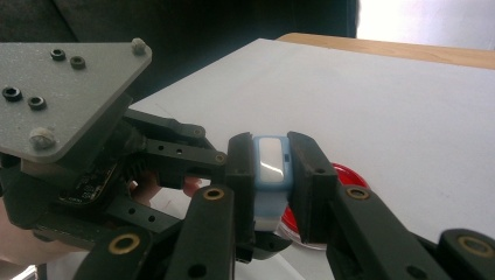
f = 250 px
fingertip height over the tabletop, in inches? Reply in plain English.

The fingertips are 4.5 in off the tabletop.

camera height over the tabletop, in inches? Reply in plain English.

The lens's height over the tabletop is 7.5 in.

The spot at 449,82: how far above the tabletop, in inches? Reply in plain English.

Relative to the tabletop, the height of the spot at 449,82 is 0.0 in.

